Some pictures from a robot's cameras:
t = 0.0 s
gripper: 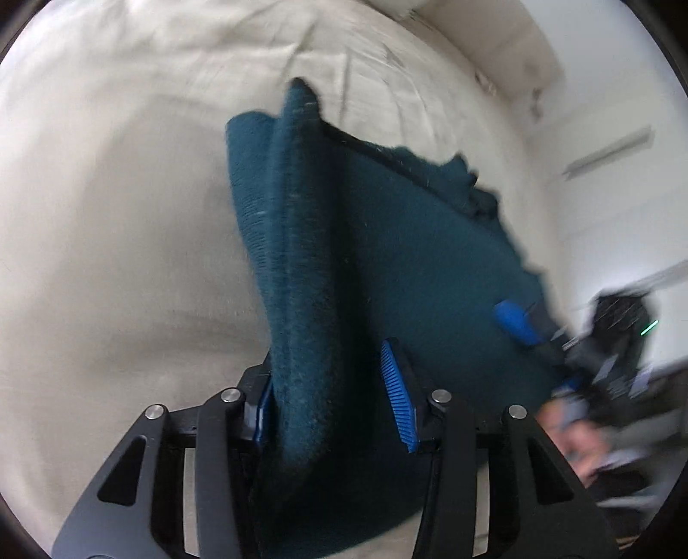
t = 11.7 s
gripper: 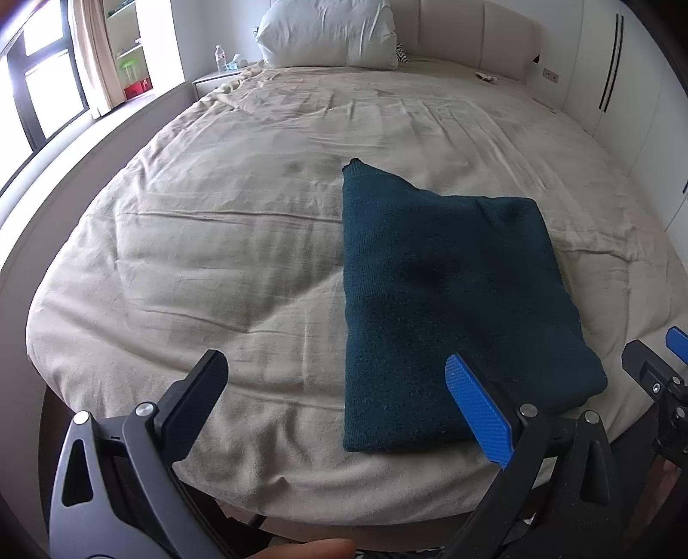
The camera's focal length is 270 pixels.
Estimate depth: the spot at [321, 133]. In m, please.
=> 0.469 metres.
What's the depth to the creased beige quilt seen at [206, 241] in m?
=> 0.290 metres.
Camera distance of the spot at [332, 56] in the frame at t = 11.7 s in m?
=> 0.836 metres.
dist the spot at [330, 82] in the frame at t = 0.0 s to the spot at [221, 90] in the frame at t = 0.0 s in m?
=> 0.165 metres.
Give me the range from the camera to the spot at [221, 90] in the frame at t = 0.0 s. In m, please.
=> 0.186 metres.
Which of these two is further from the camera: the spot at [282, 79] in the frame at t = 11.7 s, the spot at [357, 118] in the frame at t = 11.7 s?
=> The spot at [282, 79] in the frame at t = 11.7 s.
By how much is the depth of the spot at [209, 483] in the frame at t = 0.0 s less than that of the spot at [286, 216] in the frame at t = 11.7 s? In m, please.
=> 0.270 metres.
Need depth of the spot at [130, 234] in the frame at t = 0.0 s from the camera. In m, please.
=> 0.127 metres.
